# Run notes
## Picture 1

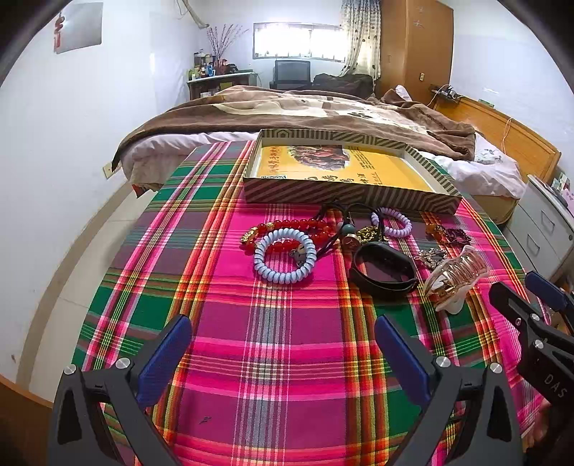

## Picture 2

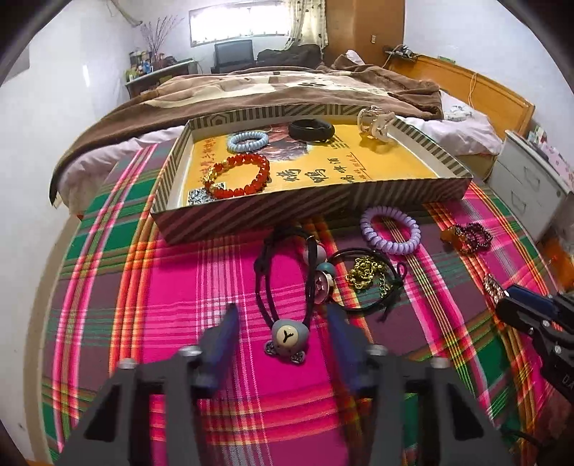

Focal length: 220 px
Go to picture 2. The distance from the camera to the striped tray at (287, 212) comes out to 16.2 cm.
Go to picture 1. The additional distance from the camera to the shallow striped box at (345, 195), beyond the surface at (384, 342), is 16.5 cm.
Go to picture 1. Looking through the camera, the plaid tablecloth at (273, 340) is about 15.2 cm away.
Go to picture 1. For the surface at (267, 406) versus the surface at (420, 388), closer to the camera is the surface at (420, 388).
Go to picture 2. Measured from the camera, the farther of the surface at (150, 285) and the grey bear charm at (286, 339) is the surface at (150, 285).
